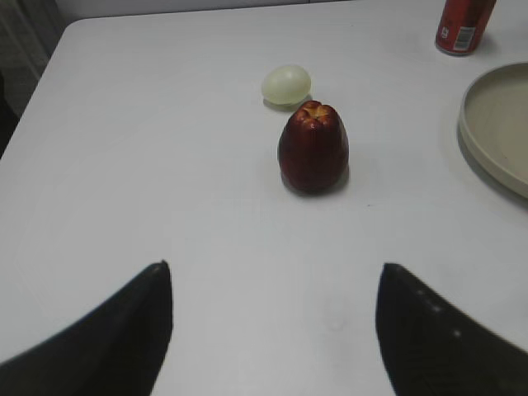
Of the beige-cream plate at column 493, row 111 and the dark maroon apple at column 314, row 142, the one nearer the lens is the dark maroon apple.
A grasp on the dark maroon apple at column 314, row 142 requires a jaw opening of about 7 cm.
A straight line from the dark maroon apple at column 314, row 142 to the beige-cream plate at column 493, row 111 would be 24 cm long.
